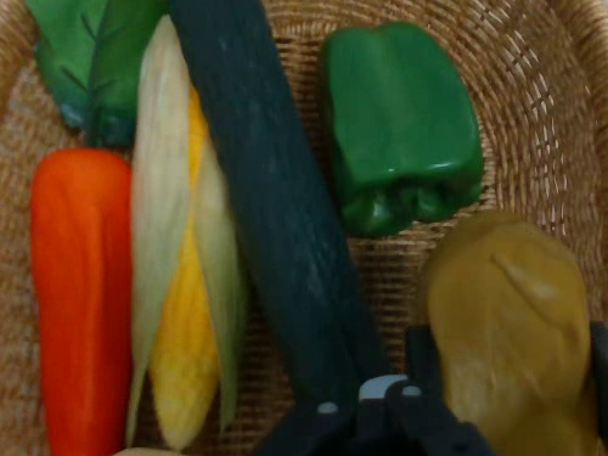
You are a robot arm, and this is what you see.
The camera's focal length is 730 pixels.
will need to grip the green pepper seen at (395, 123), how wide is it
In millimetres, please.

About 59 millimetres.

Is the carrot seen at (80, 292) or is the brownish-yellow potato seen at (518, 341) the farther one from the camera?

The carrot.

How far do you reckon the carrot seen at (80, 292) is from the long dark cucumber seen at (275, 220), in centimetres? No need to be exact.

About 9 centimetres.

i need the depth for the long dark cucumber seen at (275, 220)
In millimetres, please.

About 271 millimetres.

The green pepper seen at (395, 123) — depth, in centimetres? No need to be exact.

About 29 centimetres.

